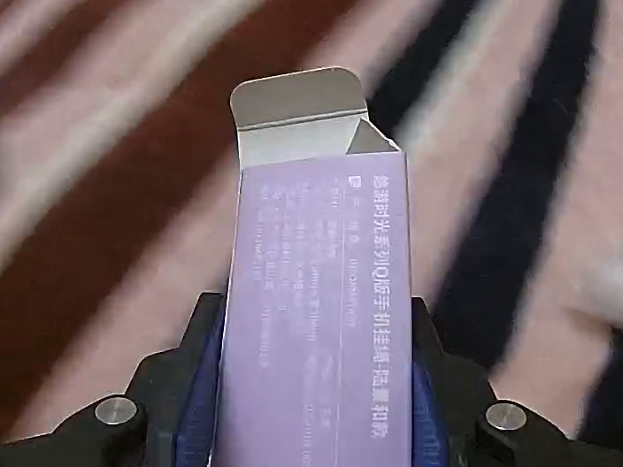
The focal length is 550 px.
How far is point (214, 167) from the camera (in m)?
0.243
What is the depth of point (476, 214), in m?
0.204
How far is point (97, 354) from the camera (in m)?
0.189
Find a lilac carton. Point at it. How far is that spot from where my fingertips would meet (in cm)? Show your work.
Where the fingertips would meet: pixel (305, 324), depth ~ 12.9 cm
Lilac carton: pixel (311, 466), depth ~ 9.2 cm
Forward = object depth - fingertip depth = 9.2 - 12.9 = -3.7 cm
Right of the fingertips ~ 0.1 cm
Down from the fingertips ~ 1.8 cm
Straight-line distance = sqrt(forward**2 + right**2 + down**2) = sqrt((-3.7)**2 + 0.1**2 + 1.8**2) = 4.1 cm
